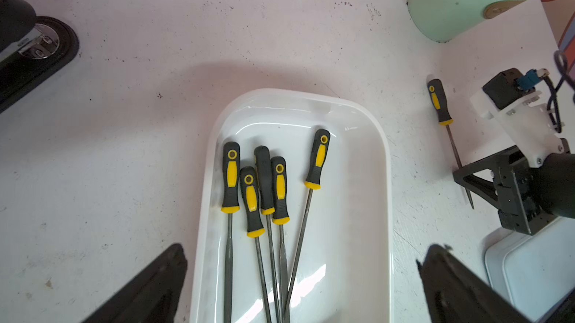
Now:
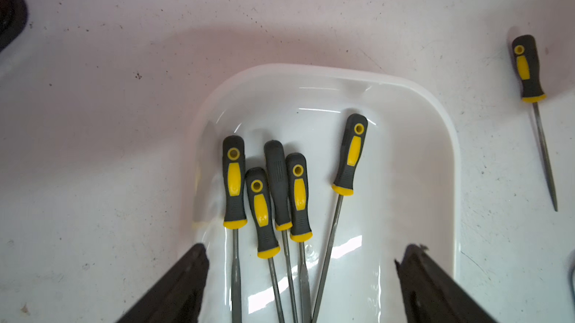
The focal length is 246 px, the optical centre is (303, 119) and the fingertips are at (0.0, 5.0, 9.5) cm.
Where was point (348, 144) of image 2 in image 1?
[316, 150]
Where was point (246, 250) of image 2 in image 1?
[238, 232]
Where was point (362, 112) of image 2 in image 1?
[326, 127]
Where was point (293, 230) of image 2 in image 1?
[275, 215]
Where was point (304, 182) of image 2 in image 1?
[284, 177]
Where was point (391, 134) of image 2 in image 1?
[347, 145]
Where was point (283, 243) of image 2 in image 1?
[267, 226]
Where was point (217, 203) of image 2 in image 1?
[217, 194]
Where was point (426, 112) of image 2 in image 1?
[370, 128]
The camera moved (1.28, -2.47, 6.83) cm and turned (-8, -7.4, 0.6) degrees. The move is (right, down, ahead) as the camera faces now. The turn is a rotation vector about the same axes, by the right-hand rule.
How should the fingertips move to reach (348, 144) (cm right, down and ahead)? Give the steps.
In image 1: (316, 150)
Lens distortion: small
Corrected for the turn = (316, 150) rotated by (8, 7.4, -0.6) degrees = (348, 115)
Shift in y = 115 − 144 = -29 px
Pixels from centre = 115 − 119 = -4 px
Depth = (focal length × move down − pixels from centre × move ahead) ÷ shift = (246 × (-2.47) − (-4) × 6.83) ÷ (-29) = (-607.62 − (-27.32)) ÷ (-29) = -580.3 ÷ (-29) = 20.0 cm
Right of the camera = (x − centre x) × depth ÷ focal length = (348 − 303) × 20.0 ÷ 246 = 3.7 cm
Down from the camera = (y − centre y) × depth ÷ focal length = (144 − 119) × 20.0 ÷ 246 = 2.0 cm
Offset = (right, down, depth) − fingertips = (3.7, 2.0, 20.0) − (0.0, 5.0, 9.5) = (3.7, -3.0, 10.5) cm
Between the fingers? no
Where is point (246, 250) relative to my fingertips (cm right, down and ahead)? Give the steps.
In image 1: (238, 232)
Lens distortion: small
Corrected for the turn = (238, 232) rotated by (8, 7.4, -0.6) degrees = (274, 191)
Shift in y = 191 − 250 = -59 px
Pixels from centre = 191 − 119 = 72 px
Depth = (focal length × move down − pixels from centre × move ahead) ÷ shift = (246 × (-2.47) − 72 × 6.83) ÷ (-59) = (-607.62 − 491.76) ÷ (-59) = -1099.38 ÷ (-59) = 18.6 cm
Right of the camera ≈ -4.3 cm
Down from the camera ≈ 9.3 cm
Offset = (right, down, depth) − fingertips = (-4.3, 9.3, 18.6) − (0.0, 5.0, 9.5) = (-4.3, 4.3, 9.1) cm
Between the fingers? no
